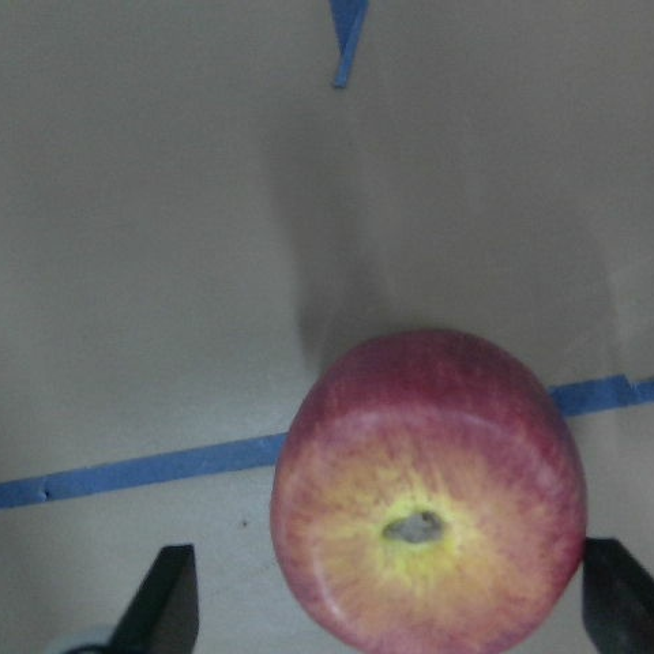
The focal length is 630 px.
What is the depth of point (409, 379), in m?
0.139
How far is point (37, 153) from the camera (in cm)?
18.7
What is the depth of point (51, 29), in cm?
17.7
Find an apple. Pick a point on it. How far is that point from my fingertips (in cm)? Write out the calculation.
Where the fingertips would meet: at (384, 555), depth ≈ 16.0 cm
Apple: at (427, 491), depth ≈ 13.2 cm
Forward = object depth - fingertip depth = 13.2 - 16.0 = -2.8 cm
Right of the fingertips ≈ 0.7 cm
Down from the fingertips ≈ -2.4 cm
Distance = √(forward² + right² + down²) = √((-2.8)² + 0.7² + (-2.4)²) = 3.8 cm
